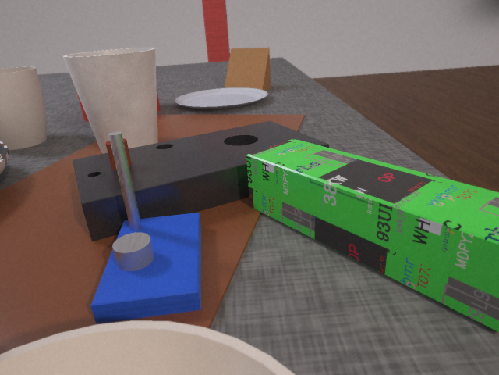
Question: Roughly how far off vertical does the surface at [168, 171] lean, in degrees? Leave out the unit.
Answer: 90

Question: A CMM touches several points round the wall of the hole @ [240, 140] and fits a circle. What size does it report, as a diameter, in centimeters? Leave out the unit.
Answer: 2.9

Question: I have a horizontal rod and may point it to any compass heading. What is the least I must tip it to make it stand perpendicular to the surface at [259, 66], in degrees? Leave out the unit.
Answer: 31

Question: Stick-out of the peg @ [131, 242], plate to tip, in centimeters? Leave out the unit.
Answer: 1.1

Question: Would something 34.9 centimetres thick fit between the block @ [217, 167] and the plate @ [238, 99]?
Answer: No

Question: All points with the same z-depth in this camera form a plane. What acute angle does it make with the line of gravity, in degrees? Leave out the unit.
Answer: 25

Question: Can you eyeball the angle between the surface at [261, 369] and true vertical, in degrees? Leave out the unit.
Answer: 12

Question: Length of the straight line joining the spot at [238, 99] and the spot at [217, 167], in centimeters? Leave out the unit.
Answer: 35.8

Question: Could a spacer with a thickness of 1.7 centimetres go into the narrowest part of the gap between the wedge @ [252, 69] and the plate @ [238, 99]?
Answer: No

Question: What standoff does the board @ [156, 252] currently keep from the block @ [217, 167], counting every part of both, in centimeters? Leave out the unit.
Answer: 0.4

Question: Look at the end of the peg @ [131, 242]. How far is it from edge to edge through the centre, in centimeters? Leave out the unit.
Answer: 1.8

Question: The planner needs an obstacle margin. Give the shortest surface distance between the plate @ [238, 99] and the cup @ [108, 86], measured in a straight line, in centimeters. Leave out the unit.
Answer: 12.0

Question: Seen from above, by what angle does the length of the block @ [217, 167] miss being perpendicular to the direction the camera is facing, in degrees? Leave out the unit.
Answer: 27

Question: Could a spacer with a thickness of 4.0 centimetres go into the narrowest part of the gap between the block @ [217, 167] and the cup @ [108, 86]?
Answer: Yes

